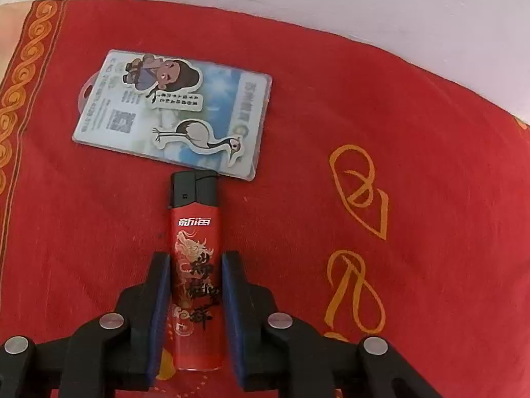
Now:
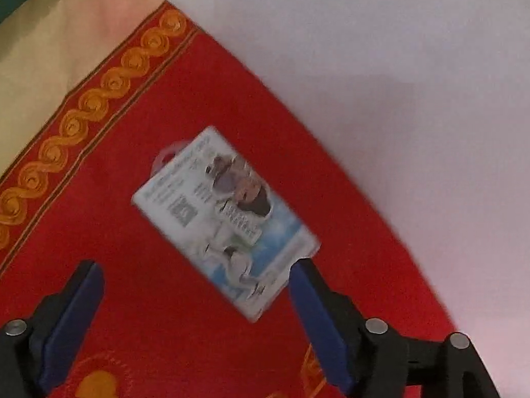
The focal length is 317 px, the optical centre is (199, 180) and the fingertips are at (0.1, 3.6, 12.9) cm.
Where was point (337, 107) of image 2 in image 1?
out of view
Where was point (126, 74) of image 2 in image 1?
[29, 62]
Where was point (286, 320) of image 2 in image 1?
[286, 163]
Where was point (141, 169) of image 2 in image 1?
[70, 113]
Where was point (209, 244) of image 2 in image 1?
[159, 133]
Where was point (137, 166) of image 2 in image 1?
[66, 114]
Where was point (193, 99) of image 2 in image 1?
[87, 43]
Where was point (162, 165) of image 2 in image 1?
[86, 99]
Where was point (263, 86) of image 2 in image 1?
[141, 0]
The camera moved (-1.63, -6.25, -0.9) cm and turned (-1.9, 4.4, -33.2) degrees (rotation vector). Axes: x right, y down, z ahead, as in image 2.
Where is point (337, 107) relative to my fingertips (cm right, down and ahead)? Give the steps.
Same point in image 1: out of view, so can't triangulate
Depth by eye ≈ 14.3 cm
Right of the camera ≈ 6.8 cm
Down from the camera ≈ -3.6 cm
Offset = (right, down, depth) - fingertips = (6.8, -3.6, 14.3) - (0.1, 3.6, 12.9) = (6.7, -7.2, 1.4) cm
If I closed now, would that point be between the fingertips? no
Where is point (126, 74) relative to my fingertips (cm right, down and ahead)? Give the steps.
Same point in image 1: (29, 62)
Lens distortion: too large to triangulate
Depth by eye ≈ 15.1 cm
Right of the camera ≈ -3.7 cm
Down from the camera ≈ -5.4 cm
Offset = (right, down, depth) - fingertips = (-3.7, -5.4, 15.1) - (0.1, 3.6, 12.9) = (-3.8, -9.0, 2.2) cm
If I closed now, would that point be between the fingertips? no
